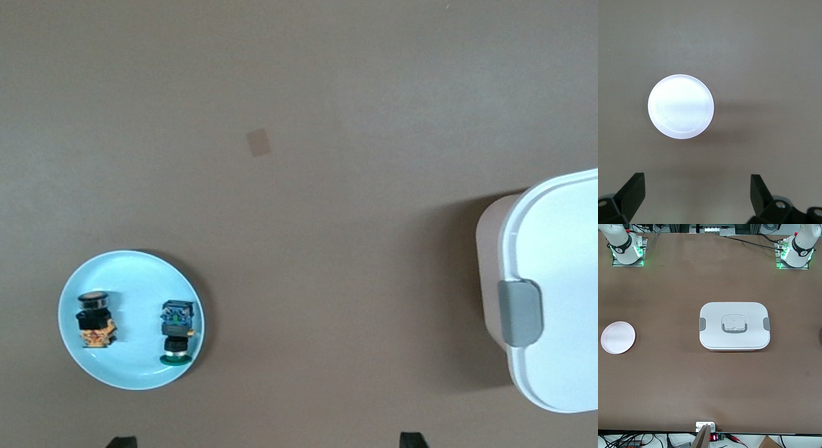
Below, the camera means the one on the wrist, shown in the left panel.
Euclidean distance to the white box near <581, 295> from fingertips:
37.0 centimeters
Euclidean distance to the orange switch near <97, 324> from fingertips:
44.9 centimeters
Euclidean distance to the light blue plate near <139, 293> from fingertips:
44.8 centimeters
